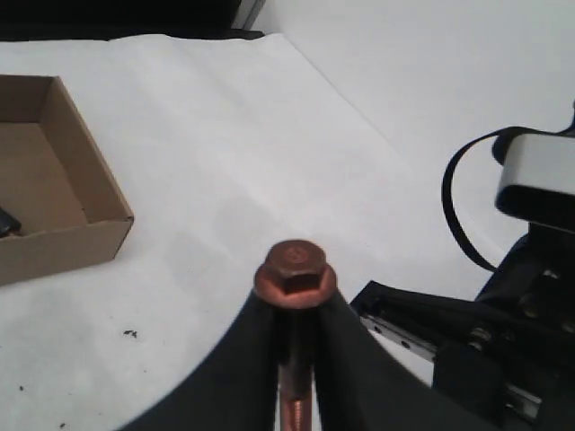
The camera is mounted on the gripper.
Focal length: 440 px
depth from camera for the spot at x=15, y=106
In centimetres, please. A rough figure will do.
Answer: It's 35 centimetres away.
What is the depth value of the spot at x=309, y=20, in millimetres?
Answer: It's 769 millimetres away.
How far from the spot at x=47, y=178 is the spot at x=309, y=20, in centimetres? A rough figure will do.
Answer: 56 centimetres or so.
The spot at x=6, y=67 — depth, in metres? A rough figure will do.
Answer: That's 0.40 metres.
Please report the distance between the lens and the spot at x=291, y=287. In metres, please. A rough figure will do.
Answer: Depth: 0.09 metres.
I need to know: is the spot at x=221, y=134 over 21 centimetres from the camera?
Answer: yes
